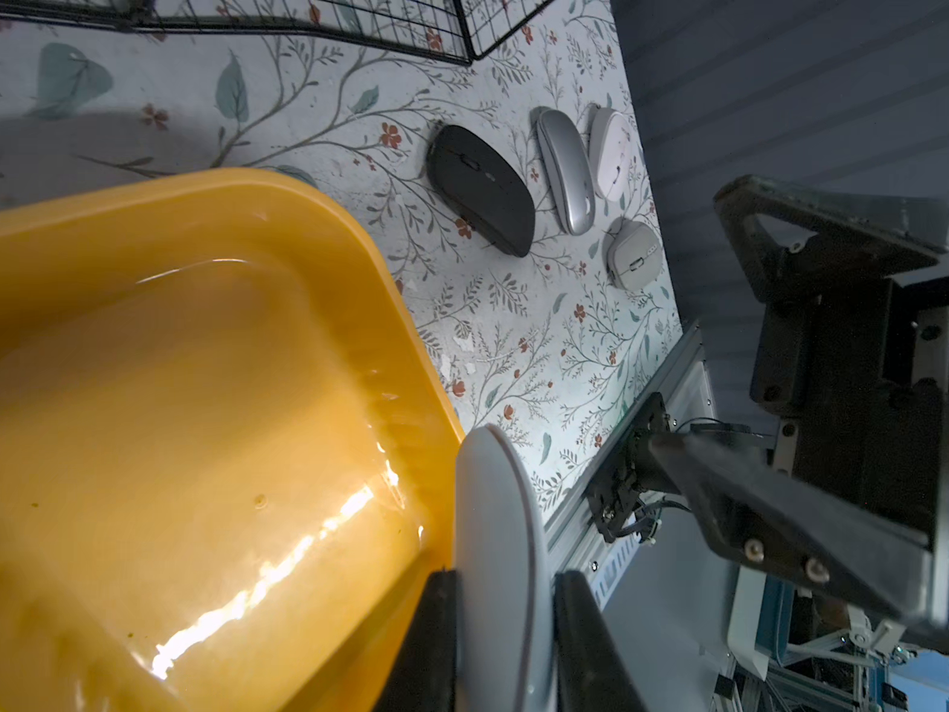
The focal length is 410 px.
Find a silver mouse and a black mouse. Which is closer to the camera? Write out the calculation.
Silver mouse: at (560, 144), depth: about 37.7 cm
Black mouse: at (476, 179), depth: about 29.4 cm
Compare the depths: 29.4 < 37.7
Closer to the camera: black mouse
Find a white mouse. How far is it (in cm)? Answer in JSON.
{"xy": [609, 155], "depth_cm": 43.2}
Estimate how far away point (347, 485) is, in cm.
22.8
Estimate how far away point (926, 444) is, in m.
0.124
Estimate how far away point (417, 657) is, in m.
0.067
